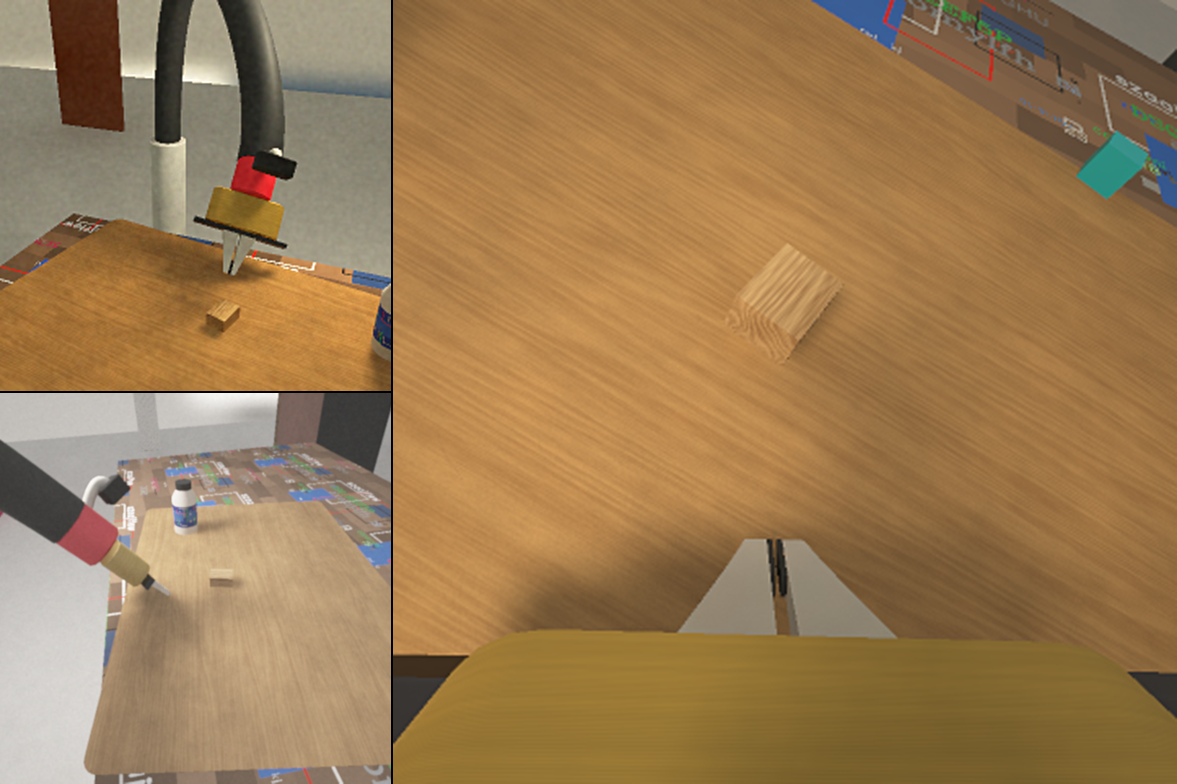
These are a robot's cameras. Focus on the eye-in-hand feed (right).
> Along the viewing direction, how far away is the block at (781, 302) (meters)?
~0.17 m.
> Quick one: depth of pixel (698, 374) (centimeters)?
~17 cm.
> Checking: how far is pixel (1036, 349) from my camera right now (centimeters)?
~24 cm.
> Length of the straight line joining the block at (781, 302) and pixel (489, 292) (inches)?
~4 in.
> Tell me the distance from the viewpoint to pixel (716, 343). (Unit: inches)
~7 in.
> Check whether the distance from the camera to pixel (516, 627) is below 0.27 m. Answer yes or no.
Yes.
